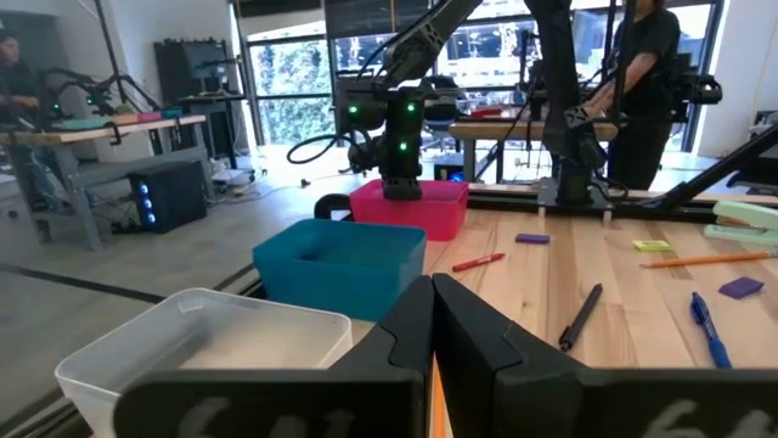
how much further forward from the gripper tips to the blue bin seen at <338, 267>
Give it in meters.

0.271 m

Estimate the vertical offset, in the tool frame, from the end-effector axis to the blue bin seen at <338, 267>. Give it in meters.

down 0.126 m

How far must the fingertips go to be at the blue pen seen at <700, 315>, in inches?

16.6 in

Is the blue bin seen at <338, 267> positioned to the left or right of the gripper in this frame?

left

